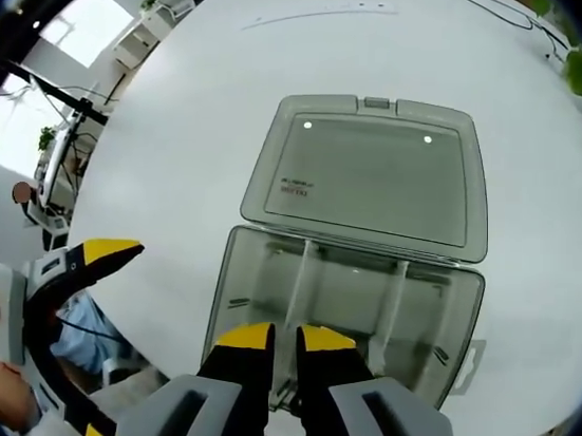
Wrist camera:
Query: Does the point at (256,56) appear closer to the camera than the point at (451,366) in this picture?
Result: no
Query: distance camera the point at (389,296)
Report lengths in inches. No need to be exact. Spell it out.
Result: five inches
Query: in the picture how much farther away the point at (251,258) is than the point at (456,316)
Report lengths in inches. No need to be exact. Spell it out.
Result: two inches
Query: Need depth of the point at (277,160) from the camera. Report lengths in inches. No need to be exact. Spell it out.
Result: seven inches
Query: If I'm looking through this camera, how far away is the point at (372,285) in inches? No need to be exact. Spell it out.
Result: six inches
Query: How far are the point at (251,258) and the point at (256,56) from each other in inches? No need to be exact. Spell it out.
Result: eleven inches
